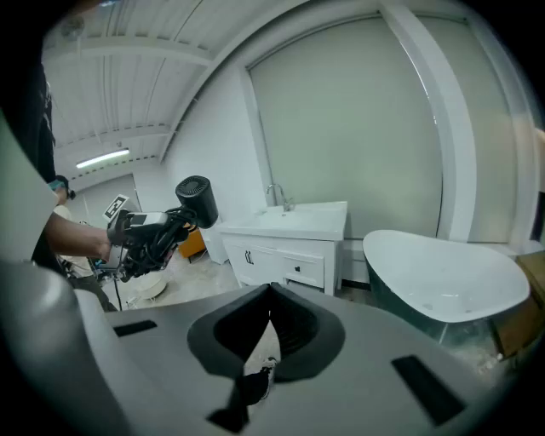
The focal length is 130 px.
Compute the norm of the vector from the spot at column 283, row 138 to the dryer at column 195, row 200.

115.8 cm.

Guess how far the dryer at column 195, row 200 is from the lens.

21.8 cm.

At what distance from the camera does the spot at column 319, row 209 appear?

99.7 cm.

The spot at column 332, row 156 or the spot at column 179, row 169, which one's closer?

The spot at column 332, row 156.

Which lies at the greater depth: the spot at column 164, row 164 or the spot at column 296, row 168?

The spot at column 164, row 164.

